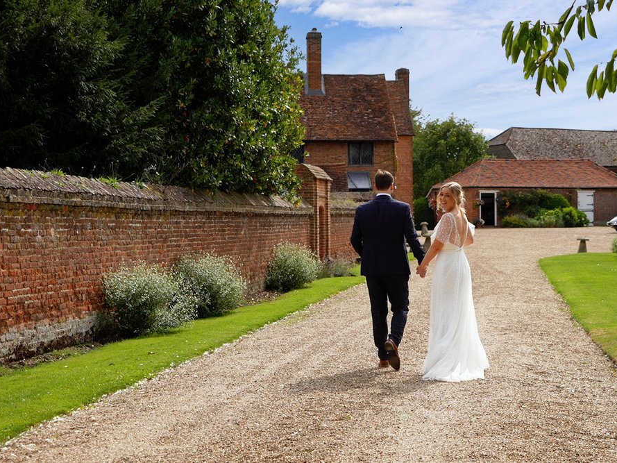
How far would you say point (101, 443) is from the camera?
540cm

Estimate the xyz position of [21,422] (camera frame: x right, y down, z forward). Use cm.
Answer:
(-234, 156, 592)

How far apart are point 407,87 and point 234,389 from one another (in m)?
51.7

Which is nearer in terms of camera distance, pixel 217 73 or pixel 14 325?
pixel 14 325

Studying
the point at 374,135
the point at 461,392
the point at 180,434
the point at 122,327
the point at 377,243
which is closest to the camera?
the point at 180,434

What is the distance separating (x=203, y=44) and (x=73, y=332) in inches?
302

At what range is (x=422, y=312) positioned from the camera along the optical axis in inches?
516

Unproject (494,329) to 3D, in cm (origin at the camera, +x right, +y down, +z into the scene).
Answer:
(280, 147, 1097)

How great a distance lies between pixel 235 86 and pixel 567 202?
3848 cm

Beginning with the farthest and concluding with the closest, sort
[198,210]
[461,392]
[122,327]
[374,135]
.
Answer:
[374,135] > [198,210] > [122,327] > [461,392]

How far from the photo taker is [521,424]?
18.4ft

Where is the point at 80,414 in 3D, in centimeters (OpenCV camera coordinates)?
(-199, 160, 635)

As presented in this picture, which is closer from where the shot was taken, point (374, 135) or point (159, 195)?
point (159, 195)

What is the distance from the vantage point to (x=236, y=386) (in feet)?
23.7

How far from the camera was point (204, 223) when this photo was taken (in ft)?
48.2

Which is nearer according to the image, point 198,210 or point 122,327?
point 122,327

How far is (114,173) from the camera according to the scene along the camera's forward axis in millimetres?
12462

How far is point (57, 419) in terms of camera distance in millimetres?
6147

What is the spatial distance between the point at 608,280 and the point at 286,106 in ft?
29.7

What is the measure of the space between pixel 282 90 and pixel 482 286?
7.14m

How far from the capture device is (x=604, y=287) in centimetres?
1628

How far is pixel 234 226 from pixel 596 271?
1046cm

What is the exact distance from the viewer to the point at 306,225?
72.4 ft
